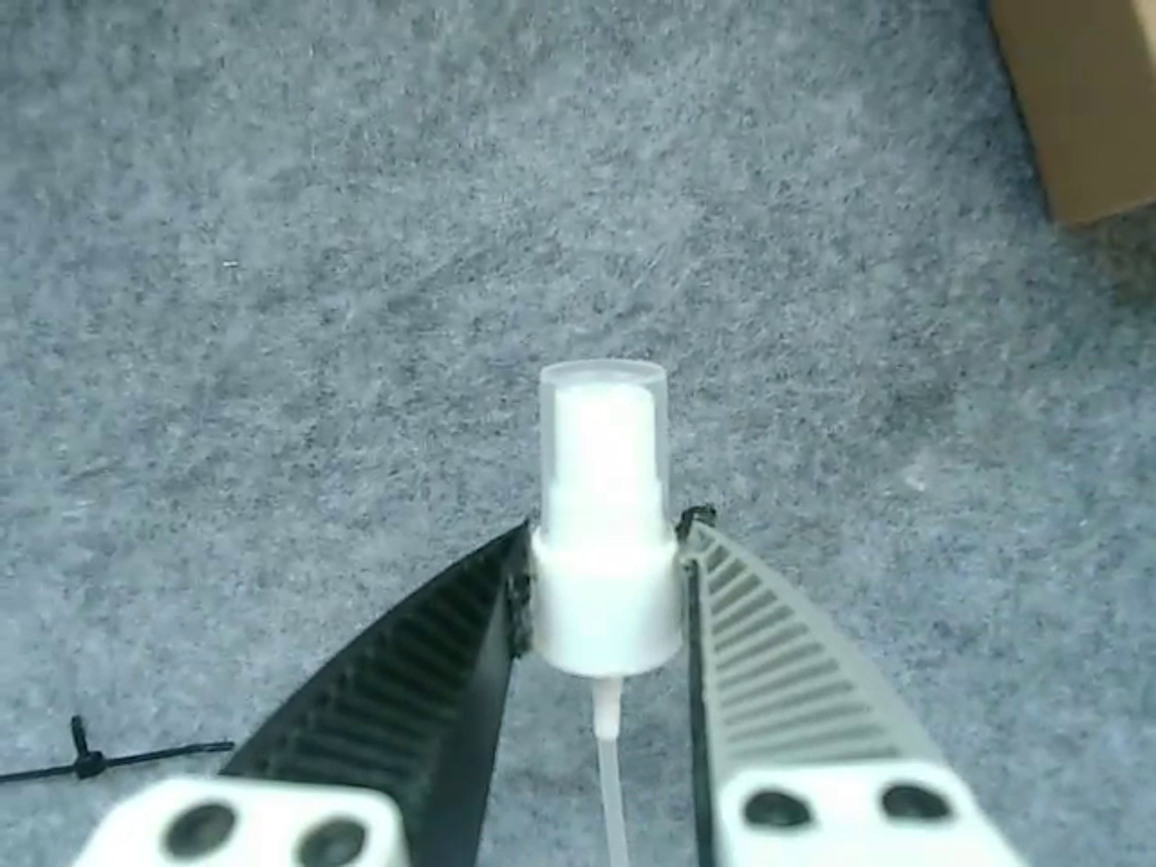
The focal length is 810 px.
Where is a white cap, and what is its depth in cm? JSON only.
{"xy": [607, 591], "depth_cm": 12.1}
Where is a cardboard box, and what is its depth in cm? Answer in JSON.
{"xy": [1081, 55], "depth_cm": 12.7}
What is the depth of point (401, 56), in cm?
16.3
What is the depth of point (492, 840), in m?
0.181
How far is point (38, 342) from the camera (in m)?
0.178
